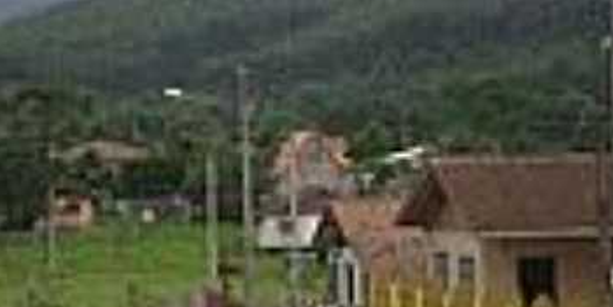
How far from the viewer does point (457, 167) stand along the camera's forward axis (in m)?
48.6

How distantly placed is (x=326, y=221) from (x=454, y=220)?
17.6 metres

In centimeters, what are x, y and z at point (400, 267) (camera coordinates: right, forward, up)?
(225, 5824, -273)

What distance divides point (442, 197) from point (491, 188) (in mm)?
1598

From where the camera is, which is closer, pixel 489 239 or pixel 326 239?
pixel 489 239

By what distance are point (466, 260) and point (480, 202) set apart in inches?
72.5

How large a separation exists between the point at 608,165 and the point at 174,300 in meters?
31.2

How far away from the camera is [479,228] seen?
47.8m

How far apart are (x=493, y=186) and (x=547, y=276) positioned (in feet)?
7.74

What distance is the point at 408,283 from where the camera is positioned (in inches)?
1962

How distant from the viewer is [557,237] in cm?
4869

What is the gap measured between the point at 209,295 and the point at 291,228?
4614 millimetres

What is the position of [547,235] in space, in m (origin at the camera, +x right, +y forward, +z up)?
(4.81, 48.53, -1.64)

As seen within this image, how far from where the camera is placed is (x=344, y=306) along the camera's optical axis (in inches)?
2510

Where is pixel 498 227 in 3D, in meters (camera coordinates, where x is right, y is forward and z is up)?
(3.78, 47.82, -1.45)

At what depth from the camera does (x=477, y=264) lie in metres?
49.0

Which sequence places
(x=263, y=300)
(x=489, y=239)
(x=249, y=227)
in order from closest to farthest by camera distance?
(x=489, y=239) < (x=249, y=227) < (x=263, y=300)

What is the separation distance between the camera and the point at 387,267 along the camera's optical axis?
198 ft

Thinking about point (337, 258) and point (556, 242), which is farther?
point (337, 258)

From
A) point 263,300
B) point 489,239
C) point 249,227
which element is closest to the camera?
point 489,239

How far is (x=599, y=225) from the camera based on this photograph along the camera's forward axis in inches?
1683

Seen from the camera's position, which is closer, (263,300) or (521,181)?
(521,181)

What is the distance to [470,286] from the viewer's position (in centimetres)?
4888
